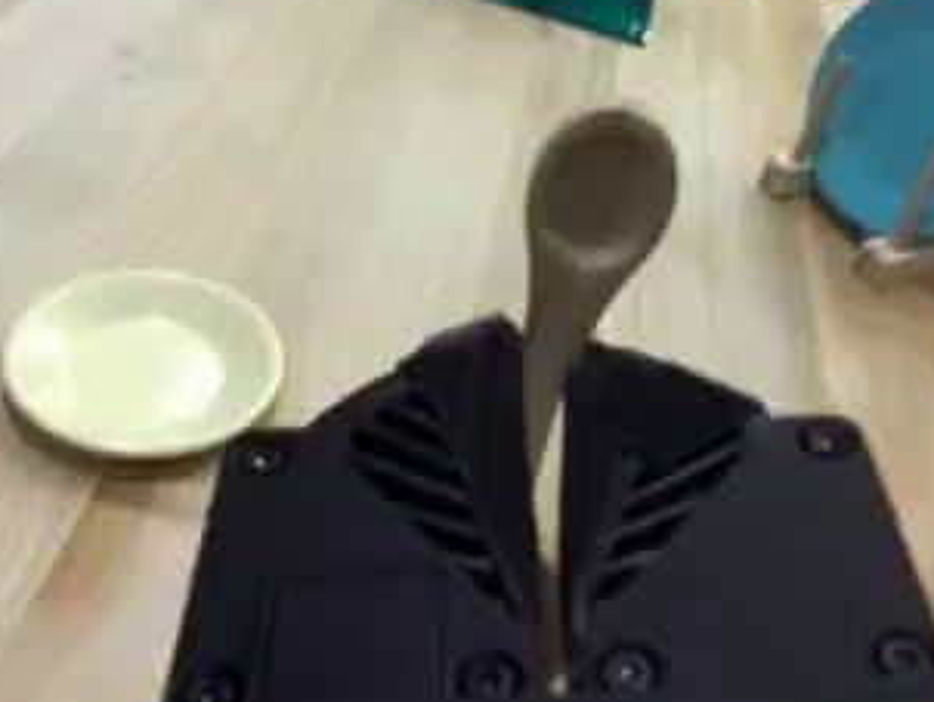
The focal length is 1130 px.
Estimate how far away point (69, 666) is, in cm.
26.8
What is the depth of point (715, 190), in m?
0.530
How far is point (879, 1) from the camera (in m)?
0.511
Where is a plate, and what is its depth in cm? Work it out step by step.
Pixel: (140, 360)
Edges: (4, 364), (282, 364)
Size in pixels = 282 − 4 = 278 px
Physical size ≈ 7.8 cm
Depth = focal length × physical size / size in pixels = 1130 × 7.8 / 278 = 31.7 cm
